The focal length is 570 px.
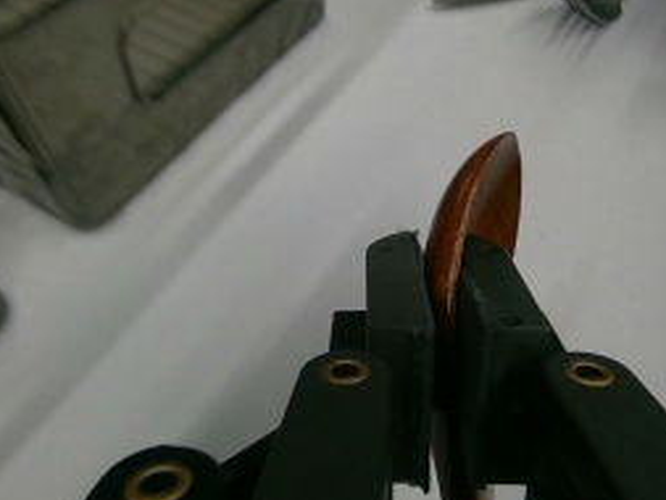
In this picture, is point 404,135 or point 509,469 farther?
point 404,135

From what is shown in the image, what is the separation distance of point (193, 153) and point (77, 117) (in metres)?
0.055

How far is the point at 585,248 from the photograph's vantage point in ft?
0.661

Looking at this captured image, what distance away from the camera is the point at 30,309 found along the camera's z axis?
185mm

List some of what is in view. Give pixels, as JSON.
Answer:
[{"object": "glossy reddish-brown wooden spoon", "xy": [480, 201]}]

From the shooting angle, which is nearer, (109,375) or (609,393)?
(609,393)

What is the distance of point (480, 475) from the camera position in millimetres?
79

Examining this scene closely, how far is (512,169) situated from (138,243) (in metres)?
0.126

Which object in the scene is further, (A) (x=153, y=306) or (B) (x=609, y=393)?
(A) (x=153, y=306)

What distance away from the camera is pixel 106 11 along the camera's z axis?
15.7 cm

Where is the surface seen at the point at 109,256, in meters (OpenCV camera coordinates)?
(-0.073, 0.002, 0.195)

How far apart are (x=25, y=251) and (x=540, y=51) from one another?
0.228 meters

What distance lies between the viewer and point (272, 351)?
0.586ft

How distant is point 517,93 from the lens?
24.4 cm

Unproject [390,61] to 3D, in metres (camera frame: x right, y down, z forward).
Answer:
(0.026, -0.084, 0.252)

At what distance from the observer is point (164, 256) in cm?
19.6

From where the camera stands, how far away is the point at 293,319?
0.184 m
